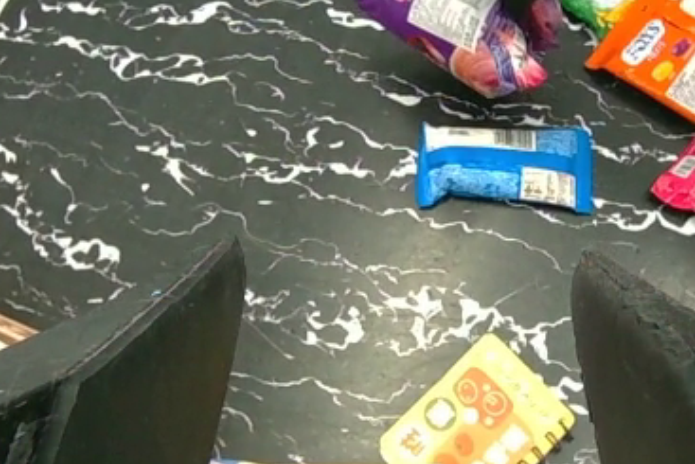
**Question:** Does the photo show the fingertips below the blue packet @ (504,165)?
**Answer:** Yes.

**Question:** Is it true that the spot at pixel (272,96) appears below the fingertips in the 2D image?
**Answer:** No.

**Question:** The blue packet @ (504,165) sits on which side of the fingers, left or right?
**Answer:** To line up with the blue packet @ (504,165), the gripper must shift right.

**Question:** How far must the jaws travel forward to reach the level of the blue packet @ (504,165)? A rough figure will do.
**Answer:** Measured along the approach axis, the fingertips are short of the blue packet @ (504,165) by 0.26 m.

